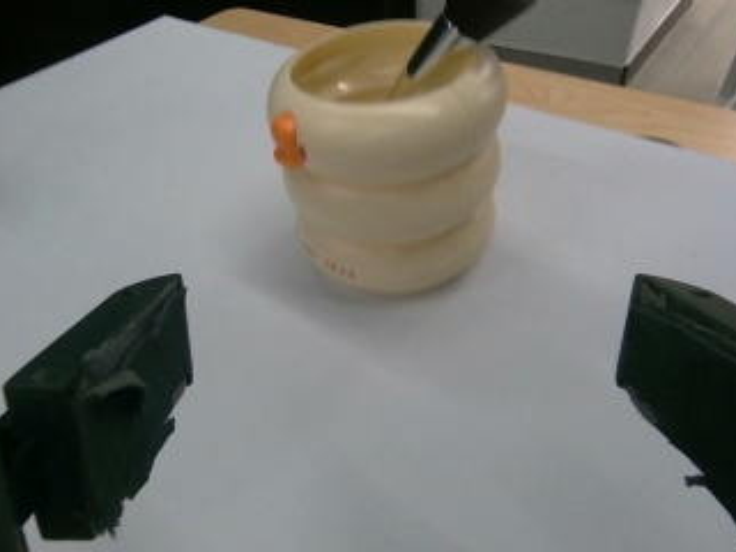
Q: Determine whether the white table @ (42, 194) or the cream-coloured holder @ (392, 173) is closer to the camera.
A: cream-coloured holder
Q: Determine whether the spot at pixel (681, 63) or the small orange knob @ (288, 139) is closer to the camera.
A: small orange knob @ (288, 139)
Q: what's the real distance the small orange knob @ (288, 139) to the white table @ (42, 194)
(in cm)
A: 25.3
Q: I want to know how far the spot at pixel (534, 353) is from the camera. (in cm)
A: 21.7
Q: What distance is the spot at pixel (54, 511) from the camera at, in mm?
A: 64
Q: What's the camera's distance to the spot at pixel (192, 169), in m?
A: 0.350
